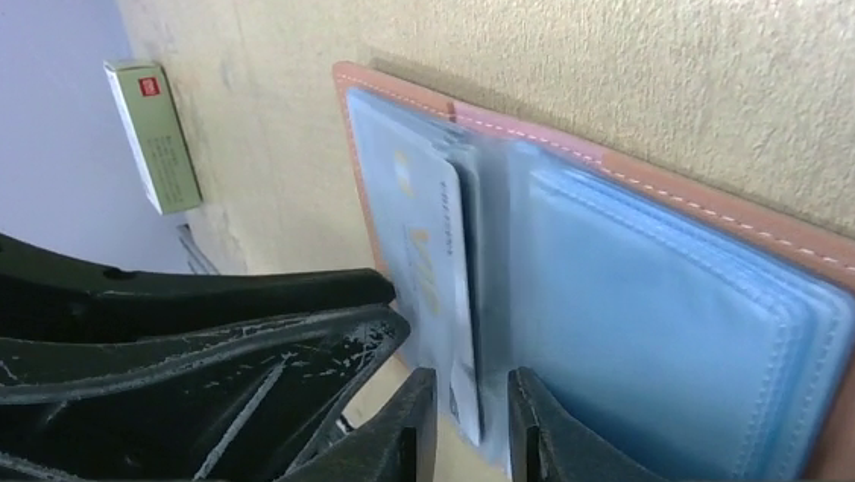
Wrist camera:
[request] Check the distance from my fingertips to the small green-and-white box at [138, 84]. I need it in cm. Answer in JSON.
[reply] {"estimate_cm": 42}
